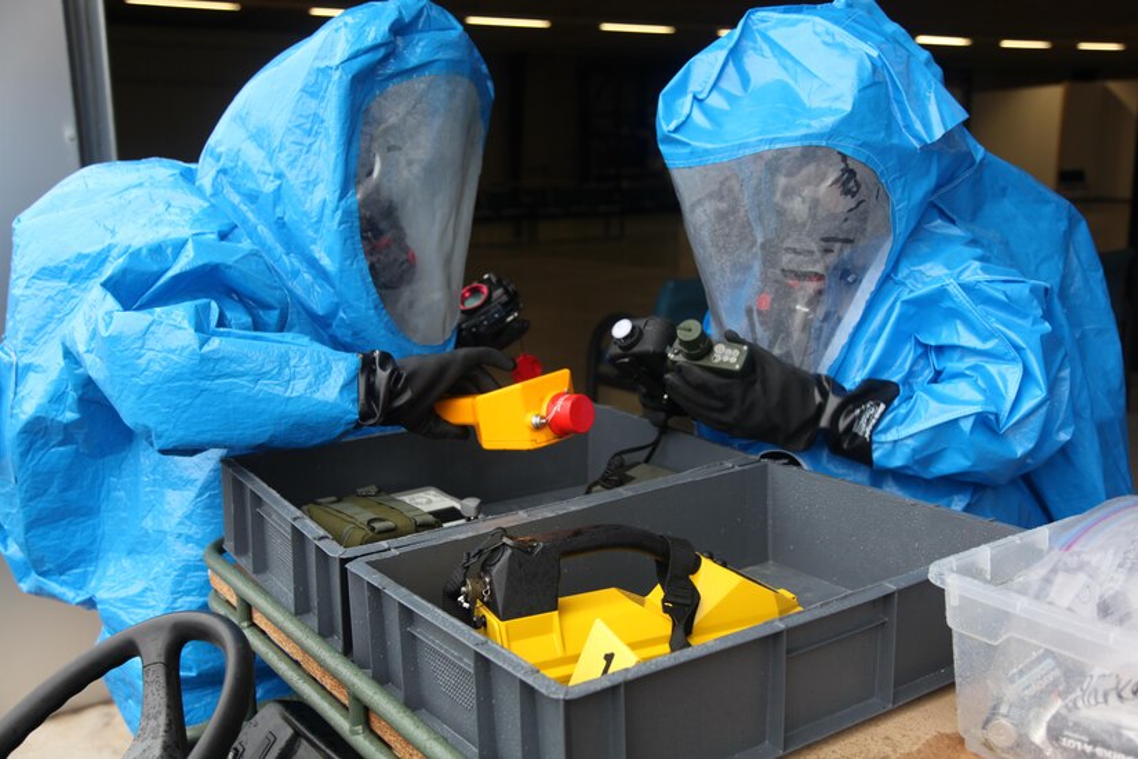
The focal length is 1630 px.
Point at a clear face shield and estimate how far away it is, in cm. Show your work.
Location: (420, 198)
Opposite edges: (414, 338), (425, 76)
Apparent span = √((425 − 414)² + (338 − 76)²) = 262 px
Real span ≈ 28.8 cm
Depth = focal length × real span ÷ apparent span = 1630 × 28.8 ÷ 262 = 179.2 cm
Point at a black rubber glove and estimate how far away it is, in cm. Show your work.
Location: (782, 403)
Opposite edges: (664, 384), (879, 420)
Apparent span = √((879 − 664)² + (420 − 384)²) = 218 px
Real span ≈ 22.5 cm
Depth = focal length × real span ÷ apparent span = 1630 × 22.5 ÷ 218 = 168.2 cm
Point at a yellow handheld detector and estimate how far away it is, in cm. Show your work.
Location: (606, 613)
Opposite edges: (448, 596), (799, 607)
Apparent span = √((799 − 448)² + (607 − 596)²) = 351 px
Real span ≈ 28.6 cm
Depth = focal length × real span ÷ apparent span = 1630 × 28.6 ÷ 351 = 132.8 cm
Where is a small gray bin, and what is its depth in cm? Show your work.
Location: (408, 468)
Opposite edges: (226, 538), (735, 451)
Apparent span = √((735 − 226)² + (538 − 451)²) = 516 px
Real span ≈ 56.0 cm
Depth = focal length × real span ÷ apparent span = 1630 × 56.0 ÷ 516 = 176.9 cm
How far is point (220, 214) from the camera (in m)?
1.77
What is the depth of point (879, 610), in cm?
132.3
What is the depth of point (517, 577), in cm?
131.3
